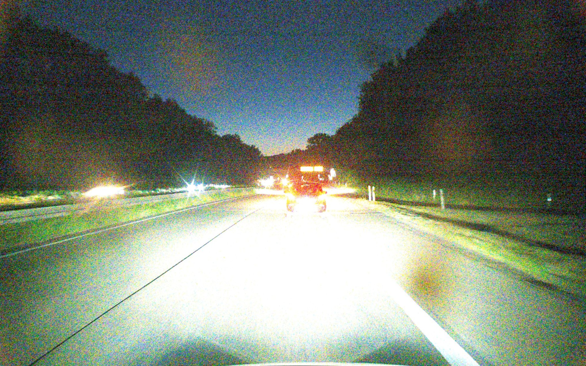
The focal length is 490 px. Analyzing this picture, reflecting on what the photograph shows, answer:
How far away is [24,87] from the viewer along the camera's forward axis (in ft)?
121

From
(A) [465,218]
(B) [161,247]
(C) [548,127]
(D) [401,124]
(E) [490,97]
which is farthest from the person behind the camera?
(D) [401,124]

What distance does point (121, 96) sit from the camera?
2274 inches

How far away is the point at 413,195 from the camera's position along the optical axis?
4502cm

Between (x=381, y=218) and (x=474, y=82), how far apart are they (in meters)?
24.7

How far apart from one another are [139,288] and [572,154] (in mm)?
31548

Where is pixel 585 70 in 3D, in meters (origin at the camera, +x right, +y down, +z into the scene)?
(18.04, -6.52, 30.88)

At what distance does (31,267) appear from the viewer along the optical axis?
8607 millimetres

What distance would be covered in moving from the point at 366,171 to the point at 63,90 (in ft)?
140

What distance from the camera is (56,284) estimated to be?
7245 mm

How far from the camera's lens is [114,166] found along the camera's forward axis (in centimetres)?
7114

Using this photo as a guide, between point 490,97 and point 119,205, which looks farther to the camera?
point 490,97

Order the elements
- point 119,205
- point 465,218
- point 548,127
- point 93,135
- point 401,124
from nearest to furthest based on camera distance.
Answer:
point 119,205, point 465,218, point 548,127, point 401,124, point 93,135

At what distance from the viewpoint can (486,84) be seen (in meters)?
38.3

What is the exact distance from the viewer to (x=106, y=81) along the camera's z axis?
5664 centimetres

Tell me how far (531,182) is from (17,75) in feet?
125

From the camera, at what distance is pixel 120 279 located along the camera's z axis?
759 cm

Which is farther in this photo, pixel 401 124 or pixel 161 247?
pixel 401 124

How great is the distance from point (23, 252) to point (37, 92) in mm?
32104

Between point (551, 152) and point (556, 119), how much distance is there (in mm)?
2207

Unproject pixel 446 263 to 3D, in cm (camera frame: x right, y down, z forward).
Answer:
(287, 154, 949)

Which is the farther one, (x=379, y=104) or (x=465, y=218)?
(x=379, y=104)

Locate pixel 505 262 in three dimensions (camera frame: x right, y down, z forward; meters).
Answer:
(4.22, 1.59, 10.01)
